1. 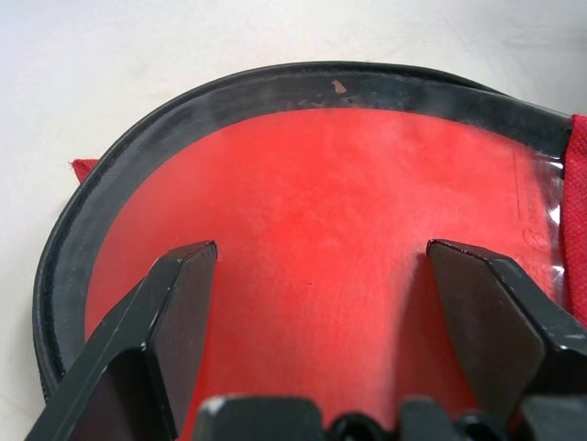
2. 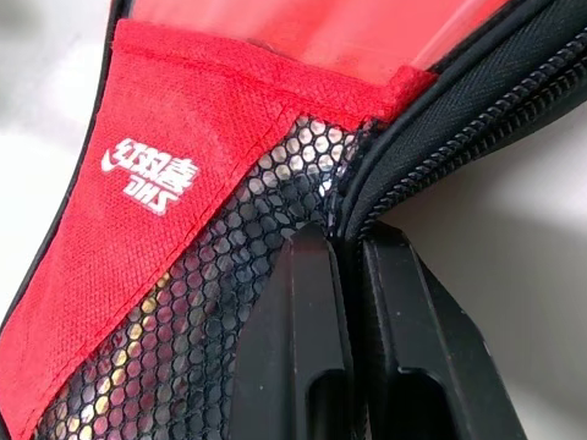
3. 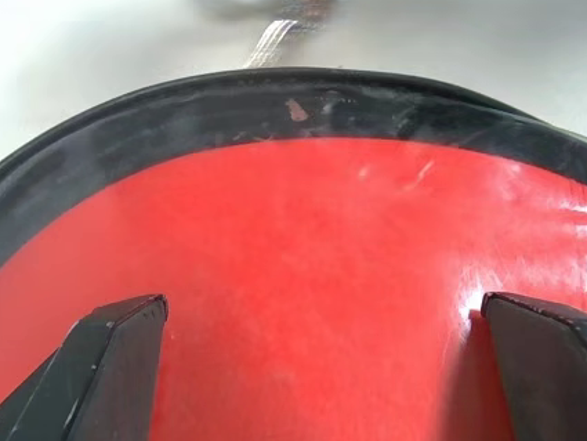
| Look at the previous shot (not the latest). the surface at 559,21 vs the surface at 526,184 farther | surface at 526,184 |
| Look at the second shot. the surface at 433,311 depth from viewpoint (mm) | 67 |
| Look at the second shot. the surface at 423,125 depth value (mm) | 77 |
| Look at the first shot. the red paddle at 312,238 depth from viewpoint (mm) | 112 |
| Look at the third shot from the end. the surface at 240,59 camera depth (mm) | 184 |
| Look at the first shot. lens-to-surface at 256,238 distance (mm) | 113 |
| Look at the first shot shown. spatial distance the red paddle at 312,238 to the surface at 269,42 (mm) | 130 |
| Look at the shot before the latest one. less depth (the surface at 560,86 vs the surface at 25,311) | surface at 560,86 |
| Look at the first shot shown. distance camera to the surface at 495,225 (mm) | 111 |
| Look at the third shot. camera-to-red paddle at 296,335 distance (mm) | 106 |
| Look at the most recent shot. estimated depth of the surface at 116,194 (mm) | 129 |
